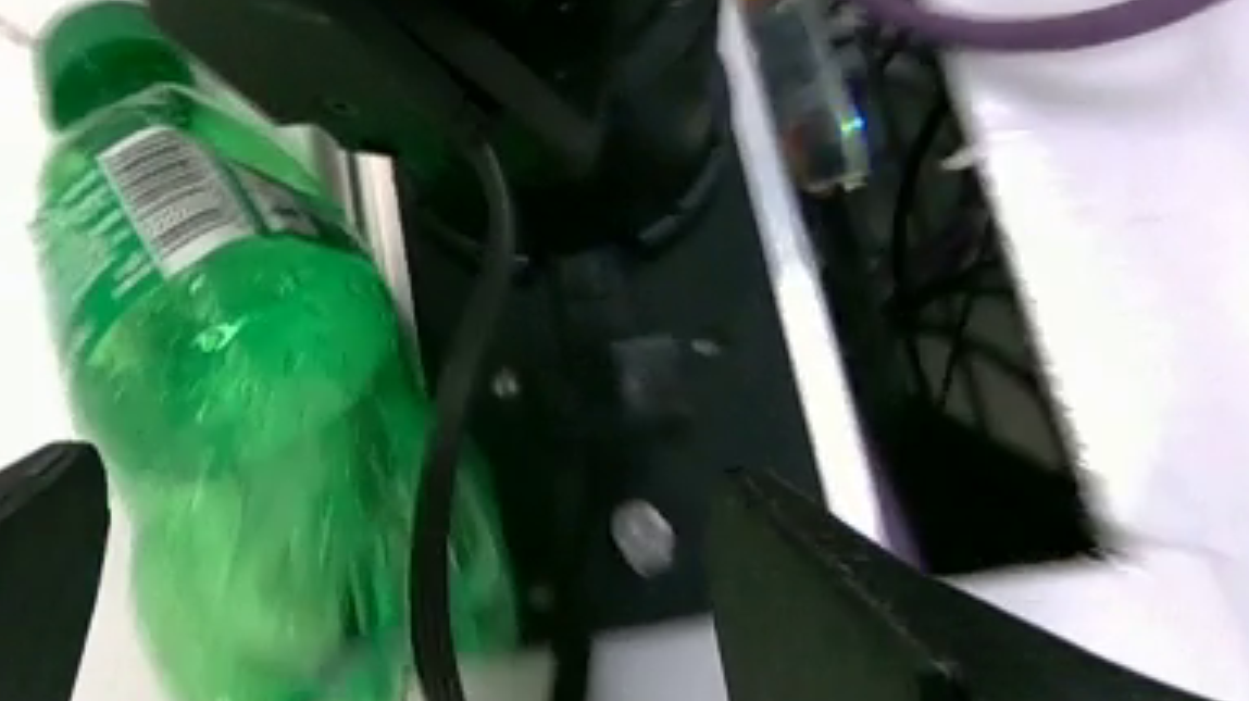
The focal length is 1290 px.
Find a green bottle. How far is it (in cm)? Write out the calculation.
Position in the image: (236, 357)
Endpoints: (76, 417), (396, 316)
Span in the image = √((396 − 76)² + (417 − 316)²) = 336 px
Real span ≈ 5.7 cm
Distance = focal length × real span / span in the image = 1290 × 5.7 / 336 = 21.9 cm
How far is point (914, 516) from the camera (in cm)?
23.5
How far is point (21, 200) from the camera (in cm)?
28.6
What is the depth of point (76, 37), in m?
0.265
